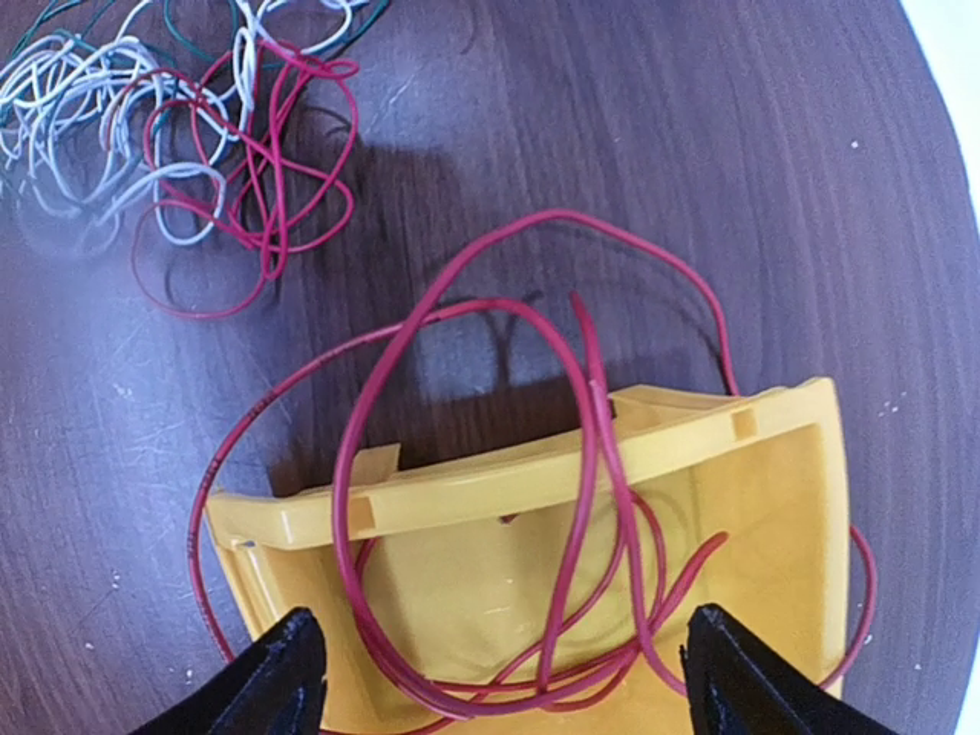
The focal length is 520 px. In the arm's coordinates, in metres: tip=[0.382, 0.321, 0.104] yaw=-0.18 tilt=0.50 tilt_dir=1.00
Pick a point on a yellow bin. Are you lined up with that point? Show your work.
Yellow bin: pixel (751, 467)
Spot straight below the gripper: (455, 530)
Error right in the image ≈ 0.089 m
Error up in the image ≈ 0.022 m
Image right, in the arm's axes = (cos(yaw), sin(yaw)) = (cos(-0.18), sin(-0.18)) = (0.984, -0.179)
Image up, in the arm's axes = (-sin(yaw), cos(yaw)) = (0.179, 0.984)
Move = error right × image right + error up × image up = 0.089 × (0.984, -0.179) + 0.022 × (0.179, 0.984) = (0.092, 0.006) m
Target = tip + move = (0.382, 0.321) + (0.092, 0.006) = (0.474, 0.327) m
Distance to move = √(0.092² + 0.006²) = 0.092 m
Lined up (within 0.02 m)? 0.092 ≥ 0.02, so no
